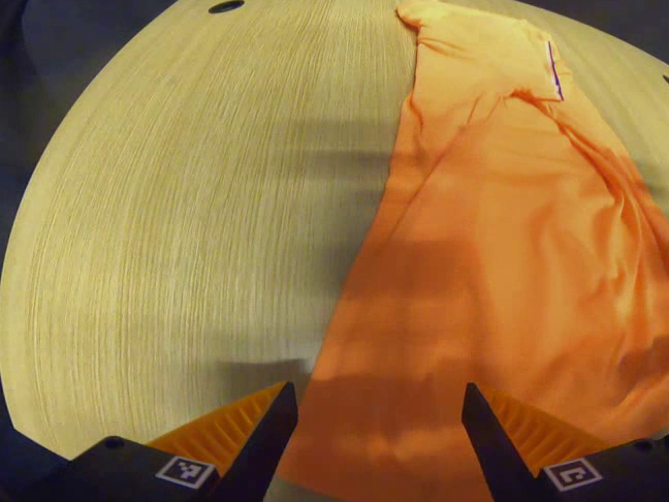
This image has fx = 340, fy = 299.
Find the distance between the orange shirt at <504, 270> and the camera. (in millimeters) The orange shirt at <504, 270> lies at roughly 201 mm from the camera.
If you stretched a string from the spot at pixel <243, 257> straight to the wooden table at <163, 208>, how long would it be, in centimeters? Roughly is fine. The spot at pixel <243, 257> and the wooden table at <163, 208> are 9 cm apart.
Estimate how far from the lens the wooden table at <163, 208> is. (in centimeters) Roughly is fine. The camera sees the wooden table at <163, 208> at a depth of 24 cm.
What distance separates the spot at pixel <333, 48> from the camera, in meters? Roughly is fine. From the lens, the spot at pixel <333, 48> is about 0.31 m away.
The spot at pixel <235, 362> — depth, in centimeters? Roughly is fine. Along the camera's viewing axis, the spot at pixel <235, 362> is 20 cm out.
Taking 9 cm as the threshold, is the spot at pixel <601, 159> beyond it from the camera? Yes
